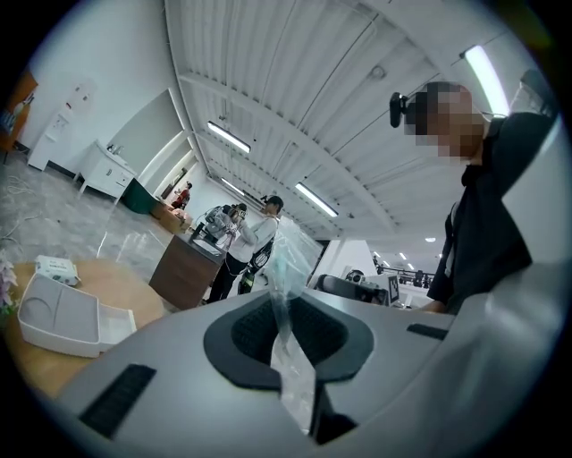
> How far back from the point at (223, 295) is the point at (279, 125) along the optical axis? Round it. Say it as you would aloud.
Forty-eight centimetres.
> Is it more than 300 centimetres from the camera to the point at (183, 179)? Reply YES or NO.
YES.
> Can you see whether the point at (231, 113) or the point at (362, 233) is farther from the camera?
The point at (362, 233).
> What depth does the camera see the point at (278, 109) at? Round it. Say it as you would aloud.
One hundred seventy-six centimetres.
